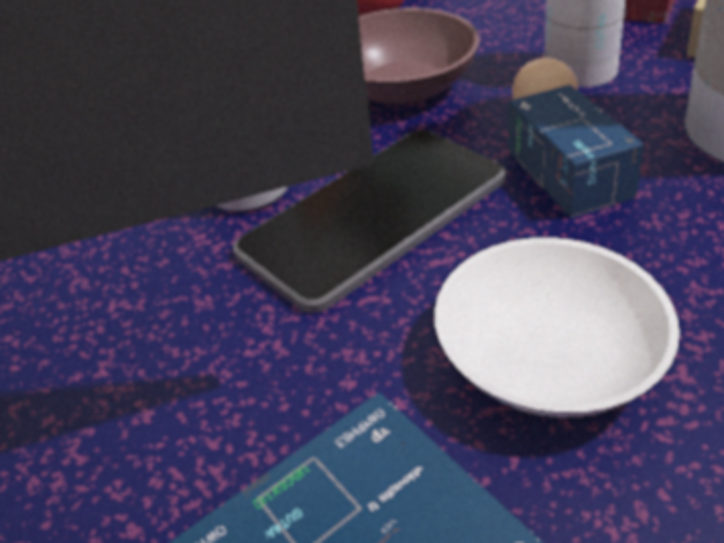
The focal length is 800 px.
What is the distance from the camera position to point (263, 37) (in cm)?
24.6

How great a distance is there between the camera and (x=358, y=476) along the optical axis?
318 mm

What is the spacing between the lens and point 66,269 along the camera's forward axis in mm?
442

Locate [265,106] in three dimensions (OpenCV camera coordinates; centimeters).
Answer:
(-3.2, -5.5, 26.2)

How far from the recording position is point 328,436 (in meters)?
0.333

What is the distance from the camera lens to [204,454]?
34.5cm

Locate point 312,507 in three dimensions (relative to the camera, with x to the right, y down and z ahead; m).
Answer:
(-0.019, 0.087, 0.311)

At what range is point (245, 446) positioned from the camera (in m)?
0.346

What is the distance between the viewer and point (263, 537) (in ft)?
0.996

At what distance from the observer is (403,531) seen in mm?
300

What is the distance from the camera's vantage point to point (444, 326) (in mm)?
351
